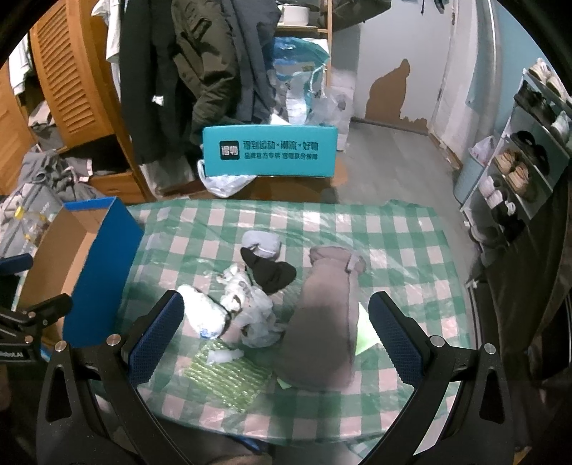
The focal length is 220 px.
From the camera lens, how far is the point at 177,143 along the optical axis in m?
0.58

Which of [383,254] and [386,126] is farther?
[386,126]

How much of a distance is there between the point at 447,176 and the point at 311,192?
1105 mm

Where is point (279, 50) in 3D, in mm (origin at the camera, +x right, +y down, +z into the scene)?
(5, -453, 418)

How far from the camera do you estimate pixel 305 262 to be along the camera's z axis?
36.8 cm

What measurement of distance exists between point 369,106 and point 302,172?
4.024 feet

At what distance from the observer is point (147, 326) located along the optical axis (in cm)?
6.9

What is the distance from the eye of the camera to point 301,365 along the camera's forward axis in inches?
9.63

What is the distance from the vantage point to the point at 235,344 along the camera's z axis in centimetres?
28.6

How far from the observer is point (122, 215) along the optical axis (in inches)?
13.01

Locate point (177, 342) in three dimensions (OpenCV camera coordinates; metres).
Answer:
(-0.150, 0.169, 0.279)

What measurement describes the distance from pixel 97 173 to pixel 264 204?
1023 millimetres

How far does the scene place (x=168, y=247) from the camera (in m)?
0.37

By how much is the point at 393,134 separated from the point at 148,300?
1.70 m

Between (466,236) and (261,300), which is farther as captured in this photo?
(466,236)

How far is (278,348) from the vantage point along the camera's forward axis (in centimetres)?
28.3

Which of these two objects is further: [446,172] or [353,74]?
[446,172]

